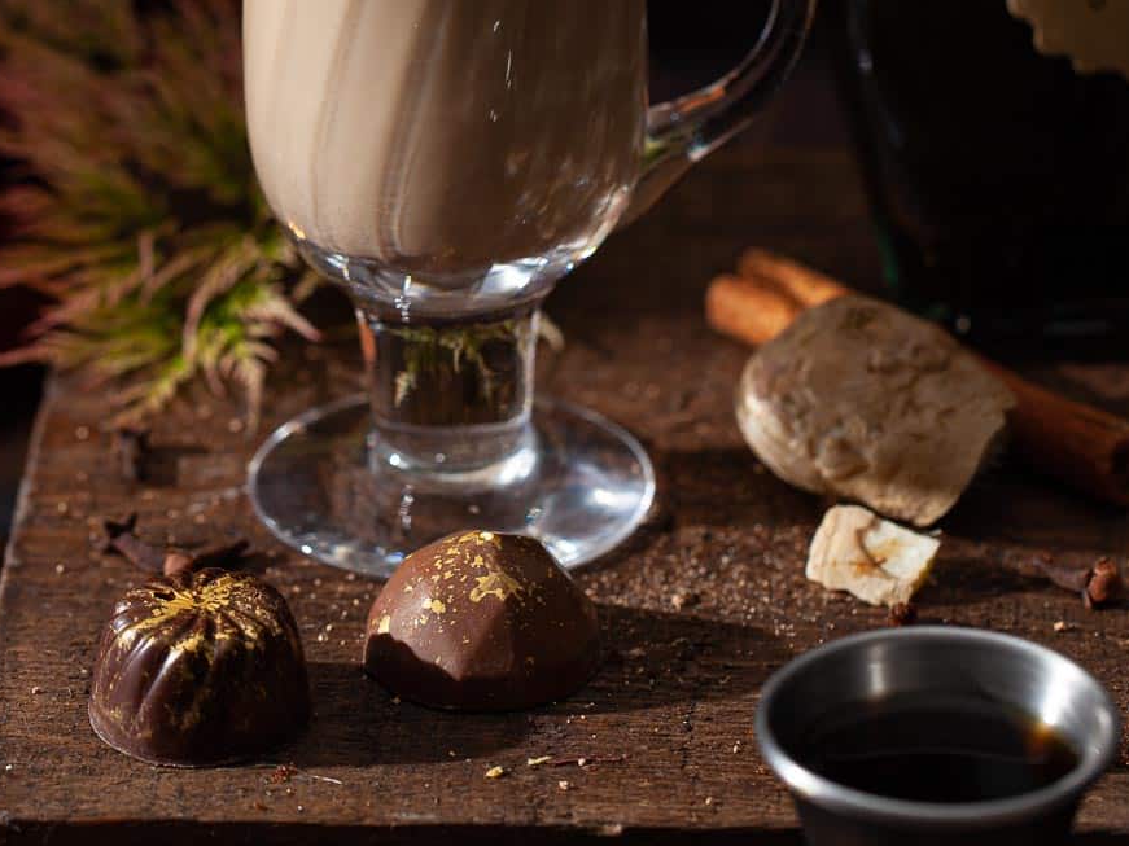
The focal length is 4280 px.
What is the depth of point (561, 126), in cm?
60.8
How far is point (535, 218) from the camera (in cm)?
61.6
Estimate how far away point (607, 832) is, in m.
0.574
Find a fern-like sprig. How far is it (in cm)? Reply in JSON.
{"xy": [125, 180], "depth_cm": 70.6}
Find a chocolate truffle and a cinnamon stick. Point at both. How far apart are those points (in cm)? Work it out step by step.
Chocolate truffle: pixel (481, 627), depth ~ 59.6 cm
Cinnamon stick: pixel (1037, 407), depth ~ 65.6 cm
Difference in the image plane ~ 8.9 cm
Depth difference = 65.6 - 59.6 = 6.0 cm
Total distance = sqrt(difference in the image plane**2 + depth difference**2) = sqrt(8.9**2 + 6.0**2) = 10.7 cm
